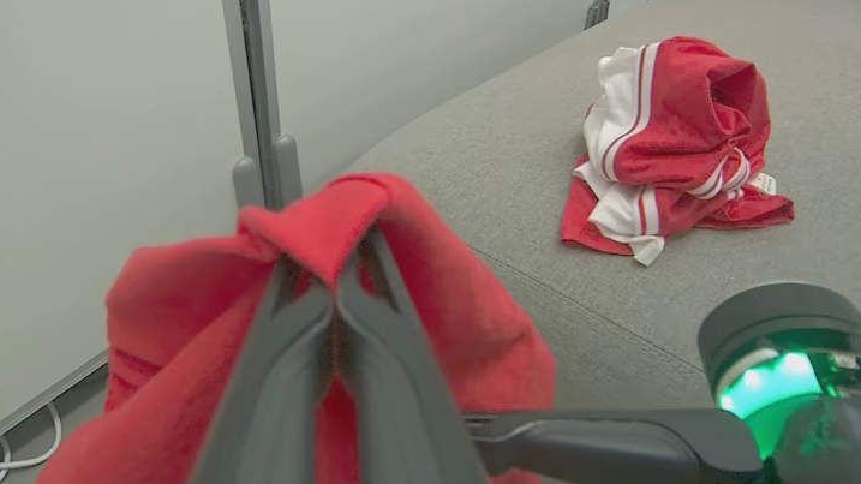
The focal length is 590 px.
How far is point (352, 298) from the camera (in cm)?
8.1
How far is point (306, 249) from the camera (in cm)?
8.6
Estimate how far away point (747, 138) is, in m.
0.480
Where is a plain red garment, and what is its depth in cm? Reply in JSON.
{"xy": [677, 118], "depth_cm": 43.8}
